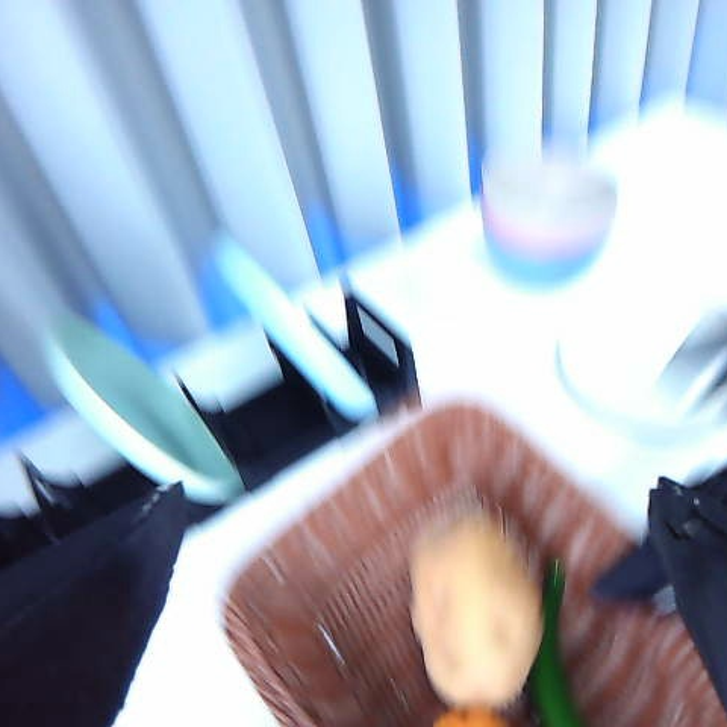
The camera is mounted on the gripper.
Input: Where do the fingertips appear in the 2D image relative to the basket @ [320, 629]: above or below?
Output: Above.
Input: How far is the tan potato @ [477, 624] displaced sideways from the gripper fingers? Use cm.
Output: Right by 3.0 cm.
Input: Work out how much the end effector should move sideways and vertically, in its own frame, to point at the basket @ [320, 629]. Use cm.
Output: Left by 6.7 cm / down by 25.5 cm.
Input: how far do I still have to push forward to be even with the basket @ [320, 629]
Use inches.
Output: 10.0 in.
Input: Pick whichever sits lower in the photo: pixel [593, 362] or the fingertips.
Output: The fingertips.
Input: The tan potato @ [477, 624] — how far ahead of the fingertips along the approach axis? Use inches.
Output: 6.9 in.
